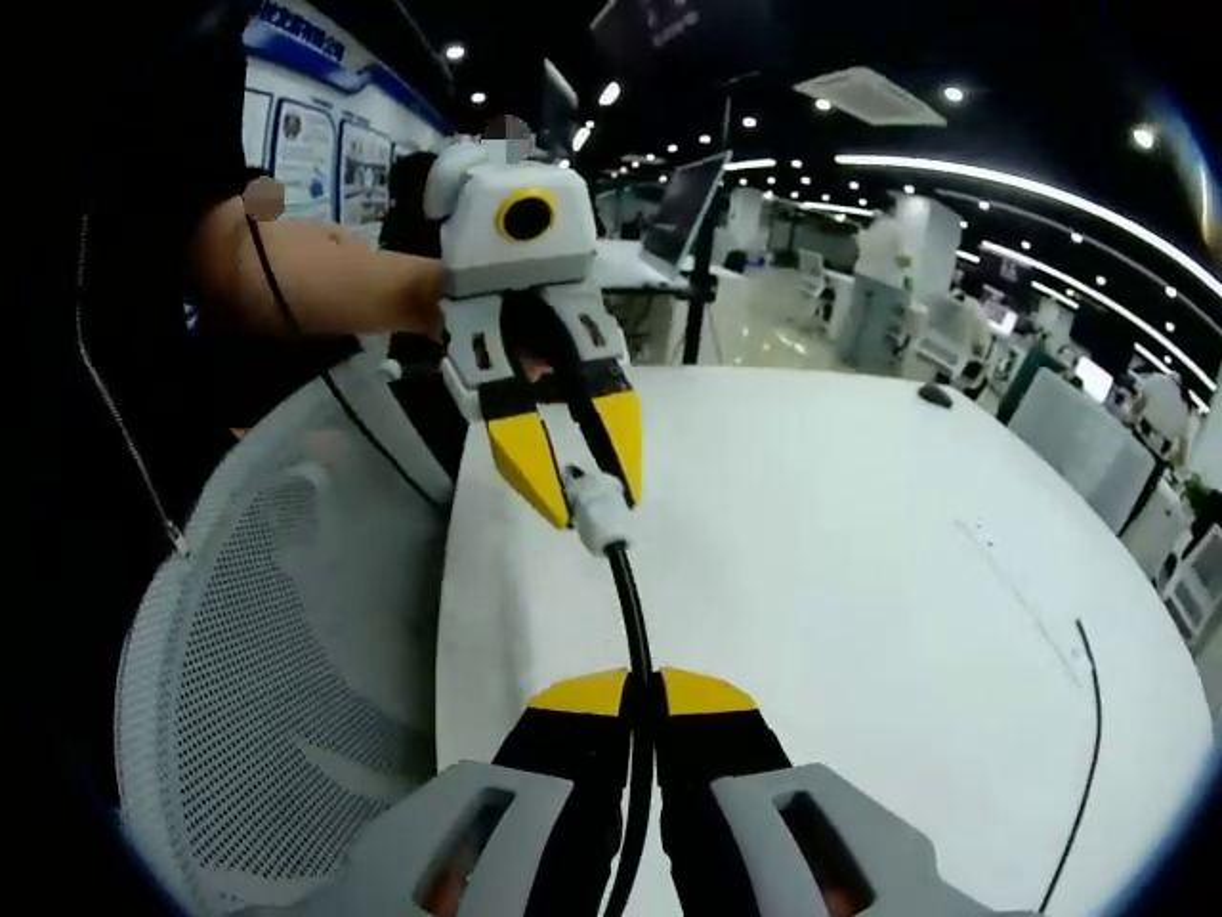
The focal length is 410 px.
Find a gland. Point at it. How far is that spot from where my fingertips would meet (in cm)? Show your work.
Where the fingertips would meet: at (637, 657), depth ≈ 12.5 cm
Gland: at (596, 509), depth ≈ 14.4 cm
Ahead = object depth - fingertip depth = 14.4 - 12.5 = 1.9 cm
Right of the fingertips ≈ -1.4 cm
Down from the fingertips ≈ -4.9 cm
Distance = sqrt(ahead^2 + right^2 + down^2) = sqrt(1.9^2 + (-1.4)^2 + (-4.9)^2) = 5.4 cm
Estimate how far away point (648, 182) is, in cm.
460.8
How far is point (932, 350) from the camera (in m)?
2.349
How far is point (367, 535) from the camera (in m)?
0.267
